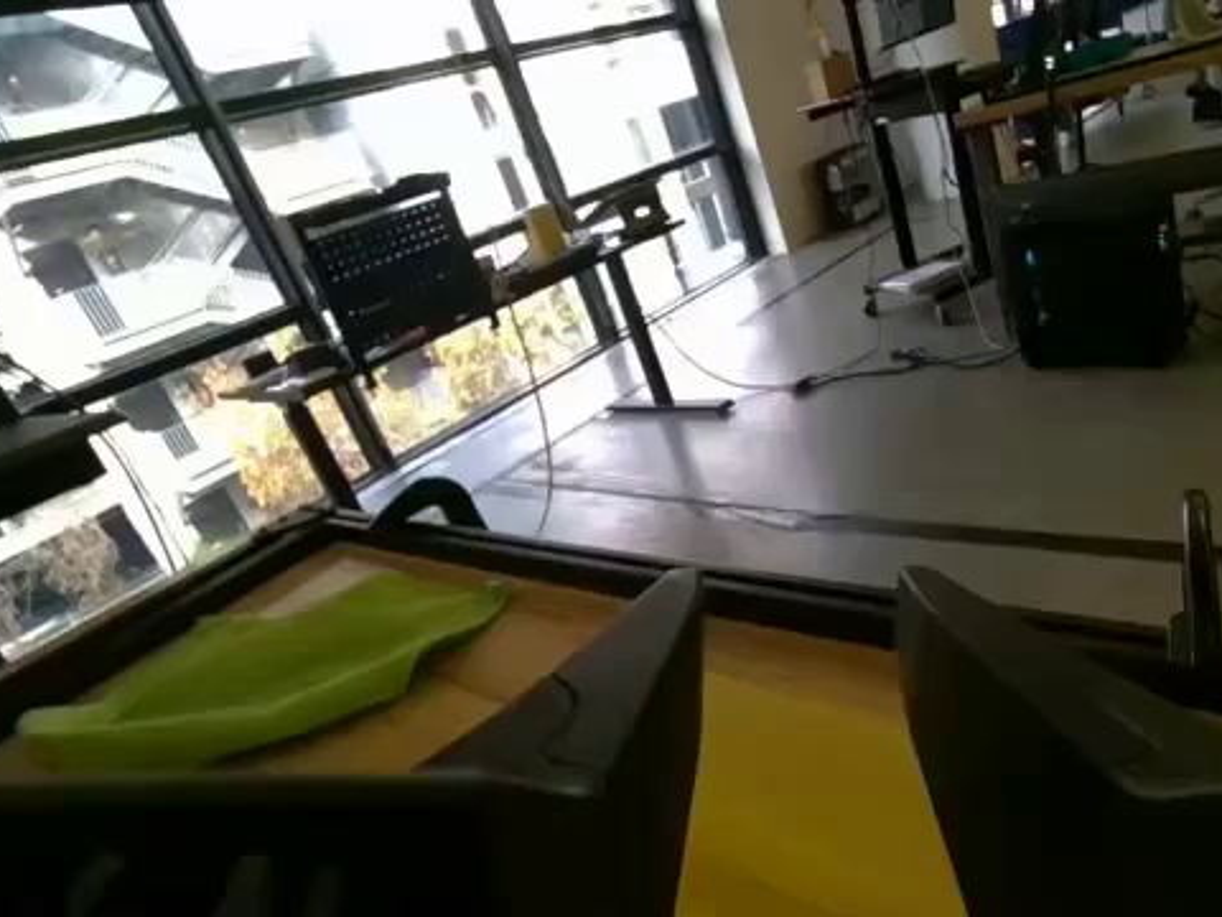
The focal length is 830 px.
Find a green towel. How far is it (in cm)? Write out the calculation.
Location: (253, 678)
Edges: (28, 745), (505, 599)
Apparent span = √((505 - 28)² + (745 - 599)²) = 499 px
Real span ≈ 30.8 cm
Depth = focal length × real span / apparent span = 830 × 30.8 / 499 = 51.2 cm
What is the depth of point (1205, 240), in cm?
295.6
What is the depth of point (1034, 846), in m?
0.07
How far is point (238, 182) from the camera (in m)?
3.49
